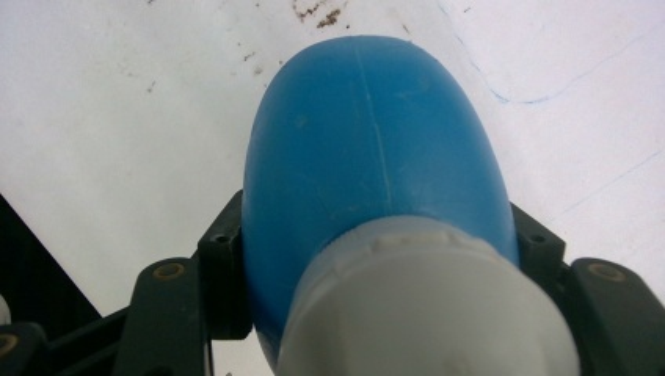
Q1. What depth does the camera see the spot at pixel (375, 231) at (cm)? Round it.
A1. 7

Q2. If you measured straight from the spot at pixel (65, 188) to the spot at pixel (132, 253) with a ruler, what would you get (cm)? Round it.
A2. 6

Q3. Which is closer: the spot at pixel (132, 253), the spot at pixel (350, 166)?
A3. spot at pixel (350, 166)

Q4. Could you tell me how far apart the spot at pixel (648, 96) and the spot at pixel (350, 166) really are (cm)? Round it.
A4. 25

Q5. Check: the spot at pixel (621, 193) nearer than 50 centimetres to camera?
A5. Yes

Q6. Report the depth value at the spot at pixel (648, 96). Use cm. Round it.
A6. 22

Q7. camera to the spot at pixel (405, 151) distance pls
Use cm. Round it.
A7. 8

Q8. How far away does the spot at pixel (65, 188) sit from the point where this was shot (cm)? Round it.
A8. 22

